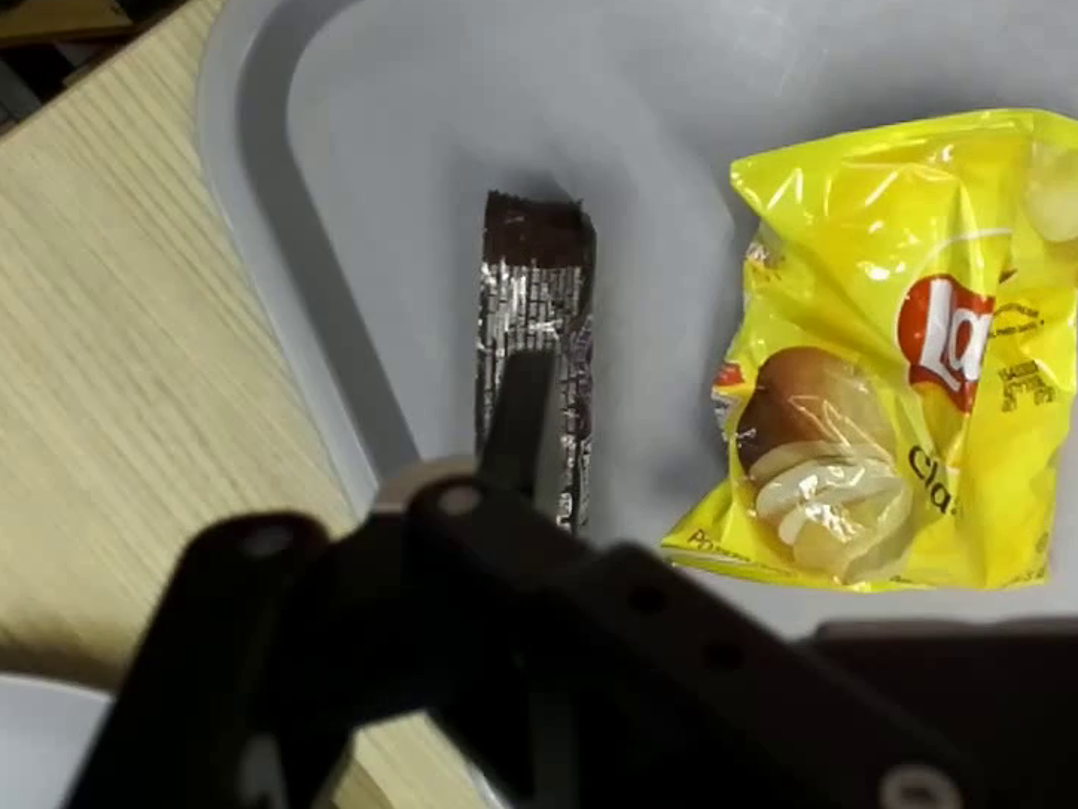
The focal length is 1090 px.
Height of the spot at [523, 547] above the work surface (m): 0.218
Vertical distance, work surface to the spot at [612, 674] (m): 0.237
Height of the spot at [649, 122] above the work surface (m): 0.000
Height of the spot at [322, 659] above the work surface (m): 0.220
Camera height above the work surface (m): 0.313
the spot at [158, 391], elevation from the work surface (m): 0.000
